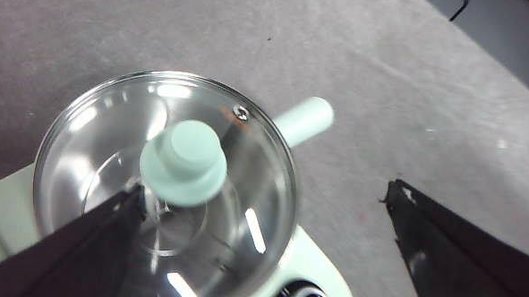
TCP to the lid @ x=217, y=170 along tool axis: 0.100m
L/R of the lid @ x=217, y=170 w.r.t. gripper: left
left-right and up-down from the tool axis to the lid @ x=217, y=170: 0.029m left / 0.051m down
